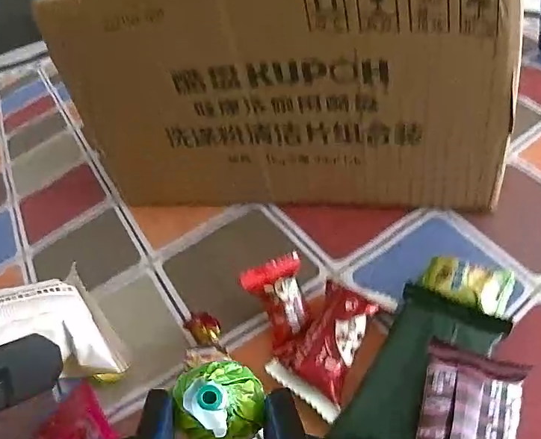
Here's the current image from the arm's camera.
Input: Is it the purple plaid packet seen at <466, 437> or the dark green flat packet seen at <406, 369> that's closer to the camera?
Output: the purple plaid packet
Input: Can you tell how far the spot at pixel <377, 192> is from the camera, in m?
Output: 0.246 m
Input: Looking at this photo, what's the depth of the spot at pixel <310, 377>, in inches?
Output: 6.8 in
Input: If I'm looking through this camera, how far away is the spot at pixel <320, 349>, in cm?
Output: 17.7 cm
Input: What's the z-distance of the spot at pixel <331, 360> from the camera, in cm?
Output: 17.4 cm
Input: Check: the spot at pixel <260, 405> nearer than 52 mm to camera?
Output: no
